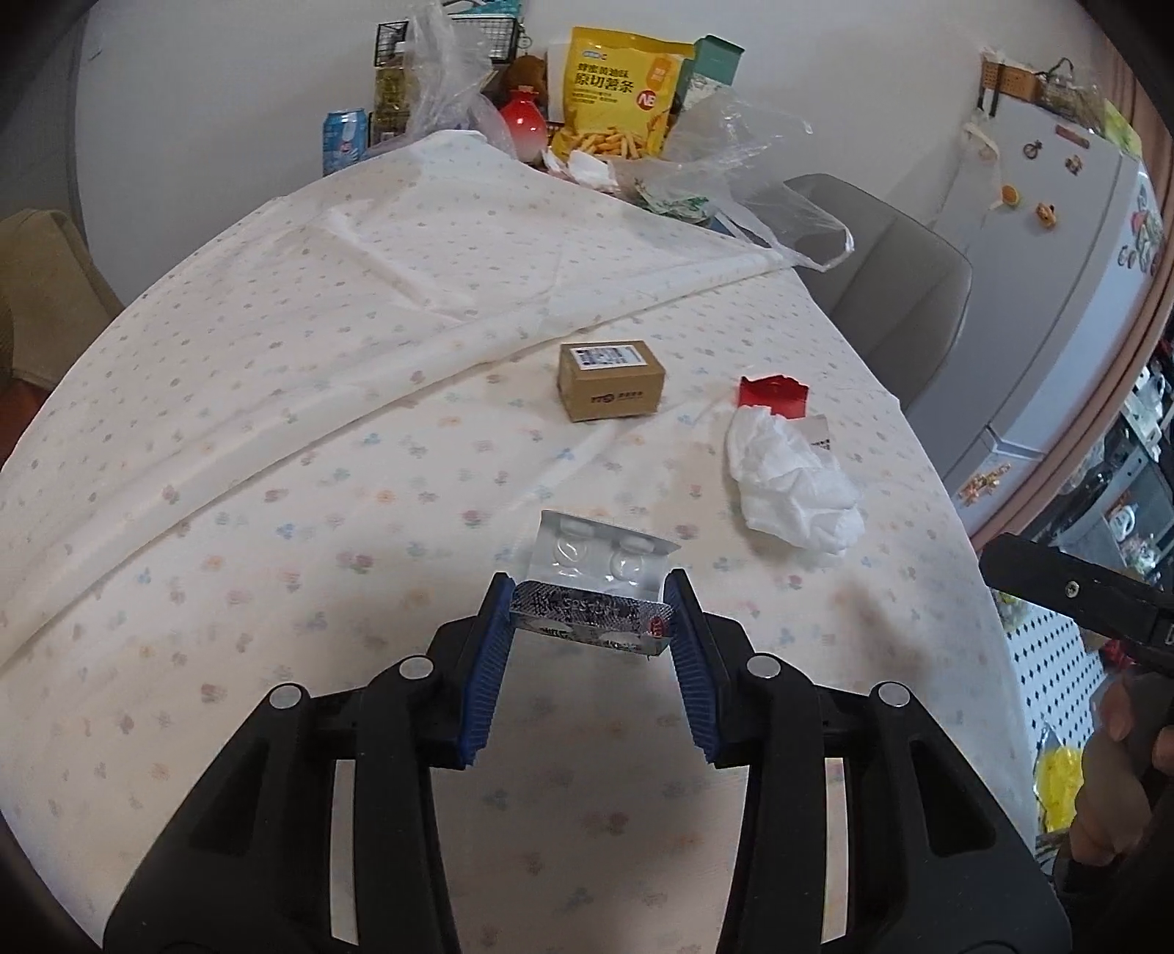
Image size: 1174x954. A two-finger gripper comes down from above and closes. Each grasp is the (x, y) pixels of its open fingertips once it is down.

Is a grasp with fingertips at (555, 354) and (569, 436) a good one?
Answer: Yes

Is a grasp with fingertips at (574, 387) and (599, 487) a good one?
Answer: No

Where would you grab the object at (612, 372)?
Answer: [[530, 407], [676, 394]]

